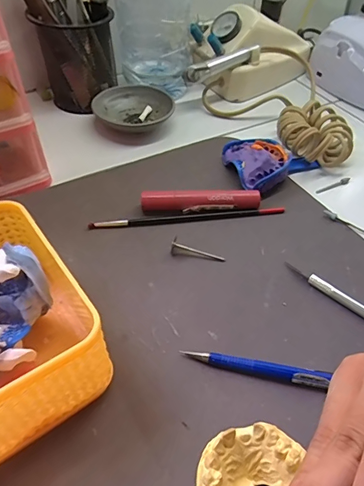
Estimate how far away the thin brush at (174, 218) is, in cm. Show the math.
Opposite edges: (87, 226), (284, 210)
Real size across the view ≈ 17.6 cm
Size in pixels = √((284 − 87)² + (226 − 210)²) = 198 px
Focal length ≈ 390 px
Depth = focal length × real size ÷ size in pixels = 390 × 17.6 ÷ 198 = 34.7 cm
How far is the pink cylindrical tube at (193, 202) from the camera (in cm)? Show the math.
Opposite edges: (140, 202), (261, 198)
Real size across the view ≈ 10.9 cm
Size in pixels = √((261 − 140)² + (202 − 198)²) = 121 px
Depth = focal length × real size ÷ size in pixels = 390 × 10.9 ÷ 121 = 35.1 cm
